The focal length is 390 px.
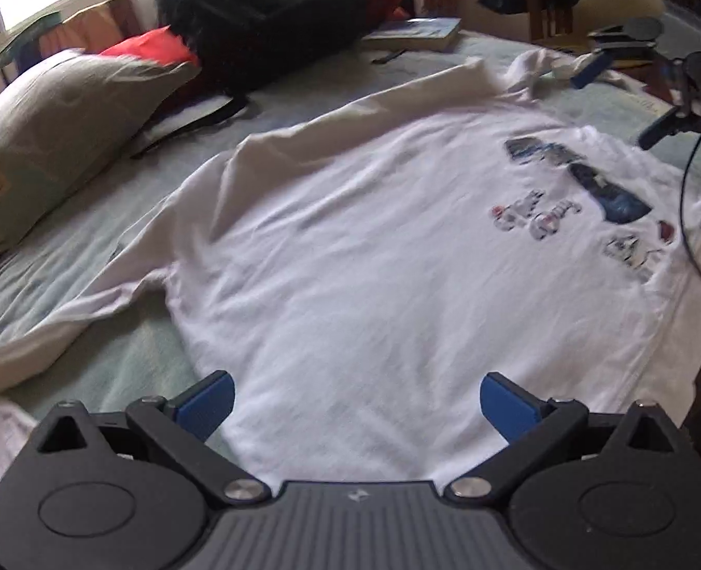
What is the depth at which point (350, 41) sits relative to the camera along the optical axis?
70.0cm

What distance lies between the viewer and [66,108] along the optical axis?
17.67 inches

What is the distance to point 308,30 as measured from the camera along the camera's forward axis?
1.865 ft

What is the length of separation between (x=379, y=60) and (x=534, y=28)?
35.76 inches

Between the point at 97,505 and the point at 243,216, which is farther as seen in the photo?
the point at 243,216

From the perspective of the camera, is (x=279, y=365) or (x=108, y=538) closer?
(x=108, y=538)

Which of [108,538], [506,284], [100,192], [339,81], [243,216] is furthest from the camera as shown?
[339,81]

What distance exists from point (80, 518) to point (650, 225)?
37.0cm

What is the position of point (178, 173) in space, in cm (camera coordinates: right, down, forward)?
(-20.9, -13.4, 42.3)

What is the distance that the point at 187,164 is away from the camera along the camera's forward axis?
43.6 centimetres

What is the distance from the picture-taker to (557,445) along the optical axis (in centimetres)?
7.1

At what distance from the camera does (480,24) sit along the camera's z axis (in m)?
1.631

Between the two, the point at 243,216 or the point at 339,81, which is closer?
the point at 243,216

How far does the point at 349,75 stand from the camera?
0.564 metres

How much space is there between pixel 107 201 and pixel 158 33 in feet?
2.199

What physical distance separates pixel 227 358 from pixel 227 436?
0.169ft

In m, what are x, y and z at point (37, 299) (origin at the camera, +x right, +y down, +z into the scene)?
(-0.326, 0.015, 0.305)

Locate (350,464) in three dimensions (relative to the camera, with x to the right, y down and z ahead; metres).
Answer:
(0.000, 0.085, 0.169)

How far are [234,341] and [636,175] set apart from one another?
392mm

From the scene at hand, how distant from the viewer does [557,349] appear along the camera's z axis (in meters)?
0.191

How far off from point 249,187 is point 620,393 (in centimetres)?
32.4

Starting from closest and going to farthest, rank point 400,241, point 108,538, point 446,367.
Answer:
point 108,538
point 446,367
point 400,241

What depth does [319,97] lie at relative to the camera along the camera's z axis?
51.0 cm
